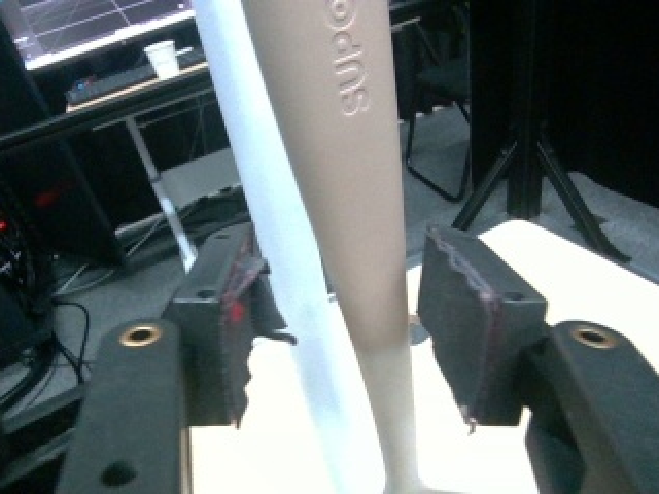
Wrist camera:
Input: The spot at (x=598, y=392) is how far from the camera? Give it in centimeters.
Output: It's roughly 6.1 cm from the lens.
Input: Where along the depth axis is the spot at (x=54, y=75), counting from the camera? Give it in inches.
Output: It's roughly 52.4 in from the lens.
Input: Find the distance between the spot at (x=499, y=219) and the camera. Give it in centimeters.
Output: That's 171.8 cm.
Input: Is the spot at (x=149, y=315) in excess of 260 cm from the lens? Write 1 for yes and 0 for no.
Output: 0
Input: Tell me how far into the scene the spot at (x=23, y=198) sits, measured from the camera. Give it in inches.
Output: Around 63.9 in.
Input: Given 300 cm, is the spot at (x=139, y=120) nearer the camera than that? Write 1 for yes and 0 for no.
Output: 1
